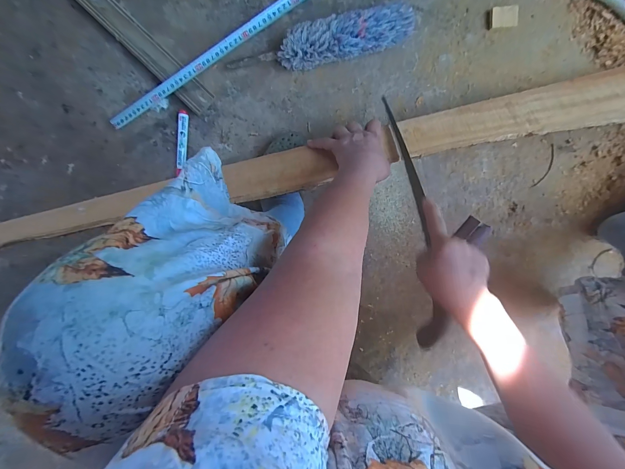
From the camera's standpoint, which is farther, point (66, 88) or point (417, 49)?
point (66, 88)

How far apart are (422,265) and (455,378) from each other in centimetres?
37.8

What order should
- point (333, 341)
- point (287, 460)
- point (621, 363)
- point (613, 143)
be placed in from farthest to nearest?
point (613, 143) > point (621, 363) > point (333, 341) > point (287, 460)

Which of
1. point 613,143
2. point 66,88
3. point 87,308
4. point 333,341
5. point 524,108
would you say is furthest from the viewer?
point 66,88

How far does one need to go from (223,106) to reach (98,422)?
53.6 cm

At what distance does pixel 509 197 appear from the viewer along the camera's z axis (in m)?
0.53

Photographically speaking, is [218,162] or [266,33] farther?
[266,33]

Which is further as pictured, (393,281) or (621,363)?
(393,281)

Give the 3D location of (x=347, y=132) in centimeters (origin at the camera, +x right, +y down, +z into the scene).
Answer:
(5.6, -16.2, 44.6)

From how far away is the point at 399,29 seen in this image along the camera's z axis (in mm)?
471

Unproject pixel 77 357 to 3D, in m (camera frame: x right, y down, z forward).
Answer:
(-0.104, 0.054, 0.124)

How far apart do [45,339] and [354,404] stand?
0.18m

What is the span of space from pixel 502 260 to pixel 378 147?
1.130 feet

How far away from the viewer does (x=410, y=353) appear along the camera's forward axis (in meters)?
0.58

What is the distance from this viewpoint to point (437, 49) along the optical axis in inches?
20.09

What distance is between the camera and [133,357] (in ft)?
0.44

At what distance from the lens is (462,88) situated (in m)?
0.52

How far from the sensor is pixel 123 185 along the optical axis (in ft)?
1.89

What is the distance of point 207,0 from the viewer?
0.53 metres

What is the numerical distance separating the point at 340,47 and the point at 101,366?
545 mm

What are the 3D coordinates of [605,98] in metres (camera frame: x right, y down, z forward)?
(0.467, -0.218, 0.446)

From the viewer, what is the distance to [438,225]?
355 mm

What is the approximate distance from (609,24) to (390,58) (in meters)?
0.37
